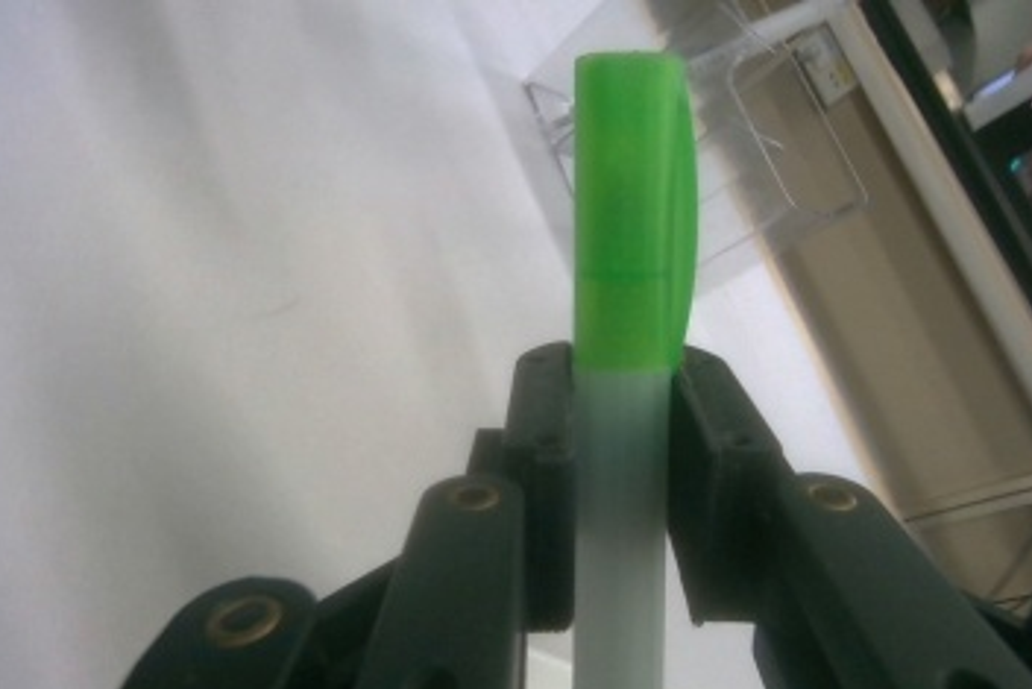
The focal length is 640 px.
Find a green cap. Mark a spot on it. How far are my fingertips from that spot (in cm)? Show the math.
Where the fingertips would meet: pixel (609, 389), depth: about 11.2 cm
Green cap: pixel (634, 124), depth: about 8.0 cm
Forward = object depth - fingertip depth = 8.0 - 11.2 = -3.2 cm
Right of the fingertips: about 0.1 cm
Down from the fingertips: about -3.5 cm
Total distance = sqrt(forward^2 + right^2 + down^2) = sqrt((-3.2)^2 + 0.1^2 + (-3.5)^2) = 4.7 cm
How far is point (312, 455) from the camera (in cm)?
15.3
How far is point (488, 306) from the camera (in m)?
0.222
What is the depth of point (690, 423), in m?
0.080
